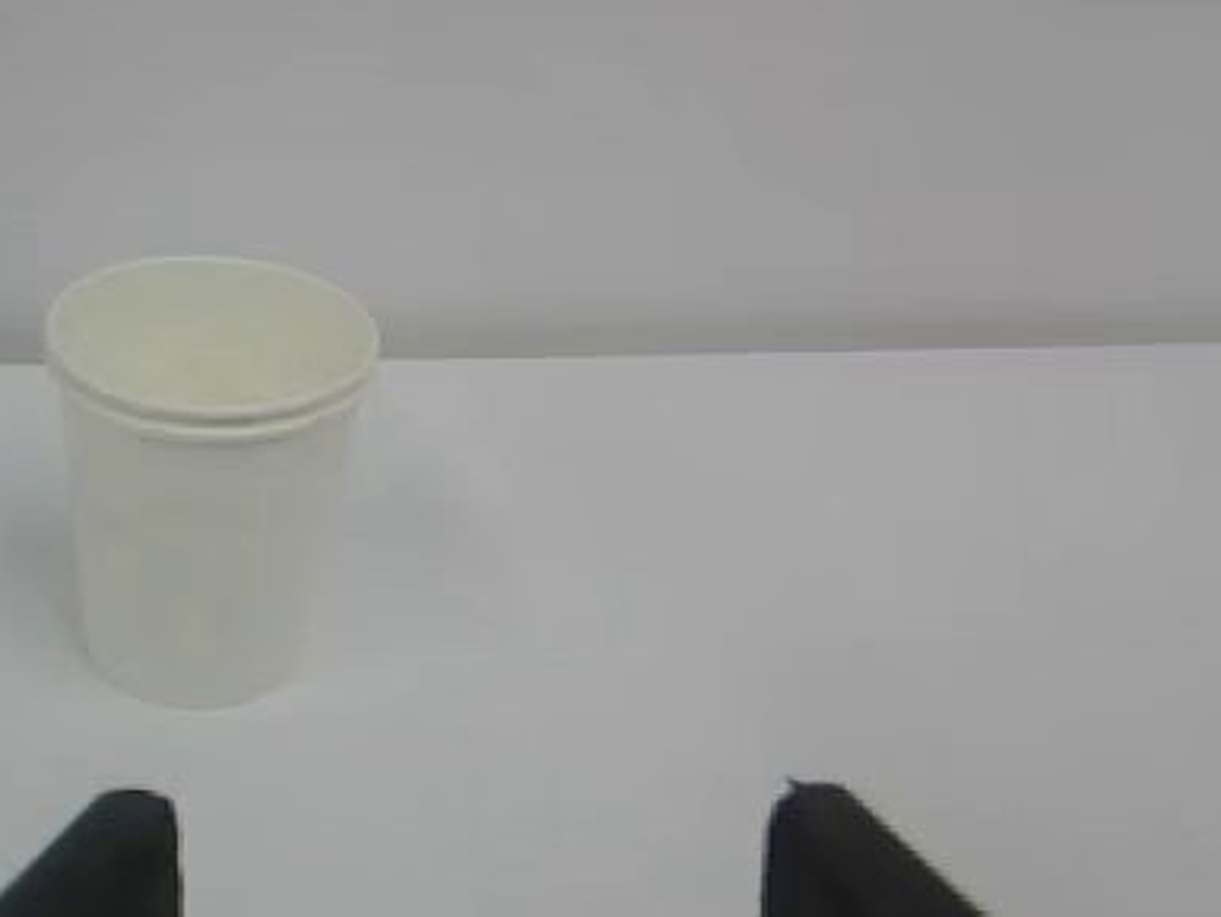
[request] Edge to edge, how wide is the cup located at [214, 480]? Round it.
[reply] 2 inches
[request] I'm curious how long the cup located at [214, 480] is. Round it.
[reply] 4 inches
[request] closer to camera: the cup located at [214, 480] or the table located at [1016, 575]?
[reply] the cup
[request] Please give distance of the cup located at [214, 480] from the table located at [1016, 575]. Round it.
[reply] 10 inches
